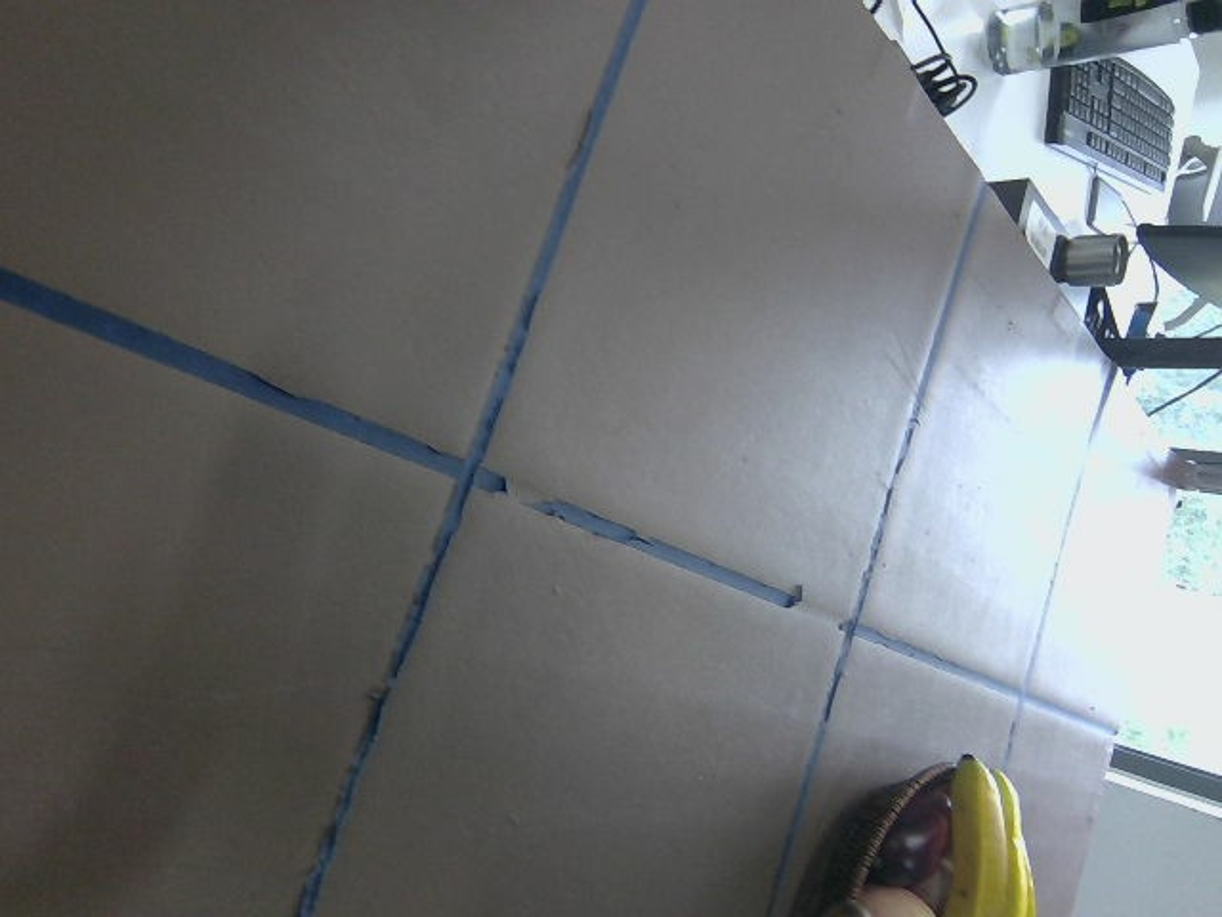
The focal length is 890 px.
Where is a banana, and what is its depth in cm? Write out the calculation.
Position in the image: (978, 820)
Edge pixels: (951, 835), (1005, 835)
Size in pixels = 1005 − 951 = 54 px
Physical size ≈ 4.2 cm
Distance from the camera = focal length × physical size ÷ size in pixels = 890 × 4.2 ÷ 54 = 69.2 cm
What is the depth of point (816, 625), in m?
0.658
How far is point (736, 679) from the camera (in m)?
0.596
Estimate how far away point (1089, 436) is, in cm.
101.6
